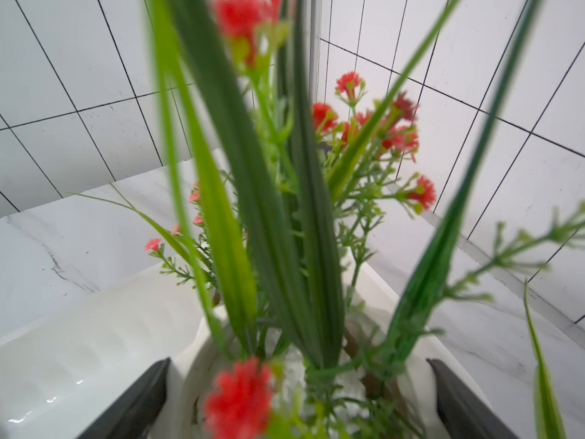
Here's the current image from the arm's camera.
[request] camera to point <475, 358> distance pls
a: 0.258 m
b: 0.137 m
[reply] a
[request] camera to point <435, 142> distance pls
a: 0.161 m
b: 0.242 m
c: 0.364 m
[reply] c
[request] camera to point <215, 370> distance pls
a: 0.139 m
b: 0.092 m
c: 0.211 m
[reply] b
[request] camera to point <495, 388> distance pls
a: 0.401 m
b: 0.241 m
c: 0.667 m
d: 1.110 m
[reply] b
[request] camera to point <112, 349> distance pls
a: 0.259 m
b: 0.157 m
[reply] a
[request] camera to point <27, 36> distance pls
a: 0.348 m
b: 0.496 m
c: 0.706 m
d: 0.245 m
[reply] a
